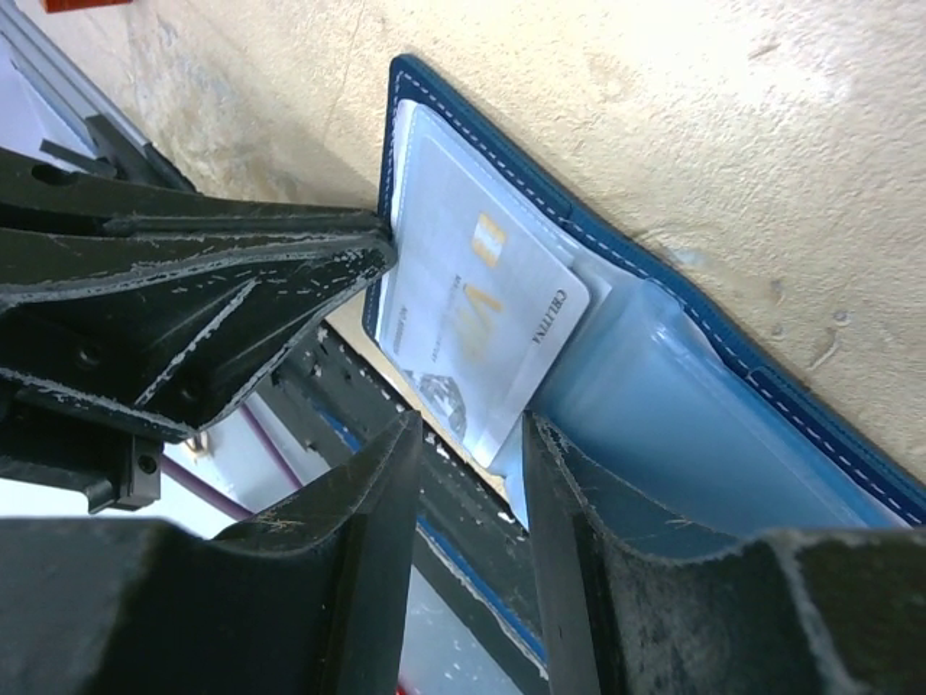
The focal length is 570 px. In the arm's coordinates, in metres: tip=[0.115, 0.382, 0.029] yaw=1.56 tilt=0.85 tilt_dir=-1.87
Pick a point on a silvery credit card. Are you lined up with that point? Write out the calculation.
Silvery credit card: at (481, 312)
Going straight down, the gripper lands at: (496, 406)
Gap right in the picture ≈ -0.006 m
Gap up in the picture ≈ 0.028 m
Picture right, in the arm's axes = (cos(yaw), sin(yaw)) = (cos(1.56), sin(1.56)) = (0.011, 1.000)
Picture up, in the arm's axes = (-sin(yaw), cos(yaw)) = (-1.000, 0.011)
Move = gap right × picture right + gap up × picture up = -0.006 × (0.011, 1.000) + 0.028 × (-1.000, 0.011) = (-0.028, -0.006) m
Target = tip + move = (0.115, 0.382) + (-0.028, -0.006) = (0.087, 0.376) m
Length of the move = √((-0.028)² + (-0.006)²) = 0.029 m
Lined up (within 0.02 m)? 0.029 ≥ 0.02, so no
